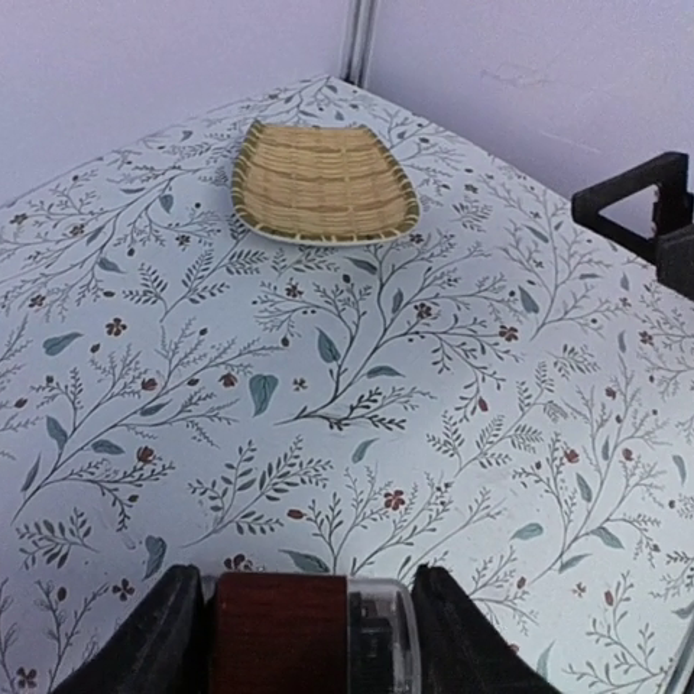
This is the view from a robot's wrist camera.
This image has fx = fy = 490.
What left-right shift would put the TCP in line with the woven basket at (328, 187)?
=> Right: 21 millimetres.
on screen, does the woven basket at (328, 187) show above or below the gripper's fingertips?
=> Above.
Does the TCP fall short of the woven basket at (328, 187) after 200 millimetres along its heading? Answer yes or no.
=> Yes.
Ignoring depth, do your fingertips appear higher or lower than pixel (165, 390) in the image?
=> Lower.
